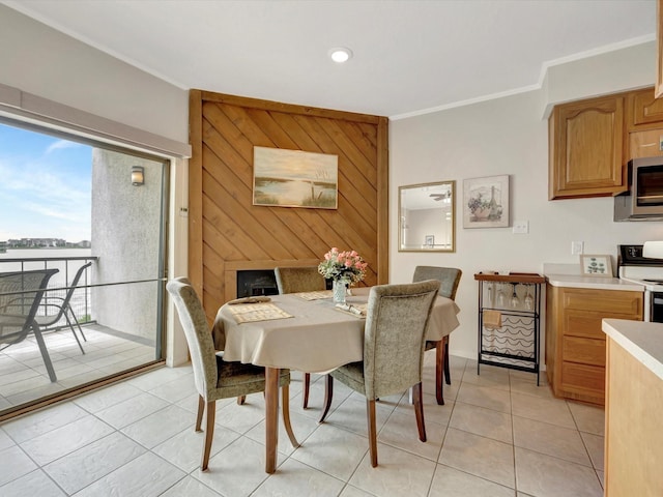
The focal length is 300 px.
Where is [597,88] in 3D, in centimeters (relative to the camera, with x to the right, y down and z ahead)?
(211, -127, 234)

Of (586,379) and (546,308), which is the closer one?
(586,379)

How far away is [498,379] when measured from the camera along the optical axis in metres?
2.64

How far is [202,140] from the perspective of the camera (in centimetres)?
306

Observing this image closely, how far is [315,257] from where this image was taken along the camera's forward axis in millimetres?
3477

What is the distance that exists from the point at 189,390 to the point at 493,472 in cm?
220

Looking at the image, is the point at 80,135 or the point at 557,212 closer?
the point at 80,135

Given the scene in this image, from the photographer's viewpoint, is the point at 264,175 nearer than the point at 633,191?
No

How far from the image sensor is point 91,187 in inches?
98.0

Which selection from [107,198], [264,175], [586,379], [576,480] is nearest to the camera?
[576,480]

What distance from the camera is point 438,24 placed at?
2.08m

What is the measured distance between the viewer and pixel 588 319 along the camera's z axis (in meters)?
2.20

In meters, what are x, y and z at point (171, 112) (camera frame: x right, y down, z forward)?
(-1.55, -1.32, 2.85)

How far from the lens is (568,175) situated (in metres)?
2.51

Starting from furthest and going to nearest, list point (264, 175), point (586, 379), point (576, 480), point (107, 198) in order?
point (264, 175) → point (107, 198) → point (586, 379) → point (576, 480)

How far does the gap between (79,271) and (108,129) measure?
117 centimetres

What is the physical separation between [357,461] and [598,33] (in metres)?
3.33

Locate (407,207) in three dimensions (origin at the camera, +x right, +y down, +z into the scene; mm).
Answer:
(908, -488, 3523)

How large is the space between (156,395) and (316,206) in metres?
2.33

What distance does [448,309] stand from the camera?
2125 millimetres

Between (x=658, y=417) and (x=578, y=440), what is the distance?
1379mm

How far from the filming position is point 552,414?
6.82 feet

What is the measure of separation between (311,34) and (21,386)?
3.32 meters
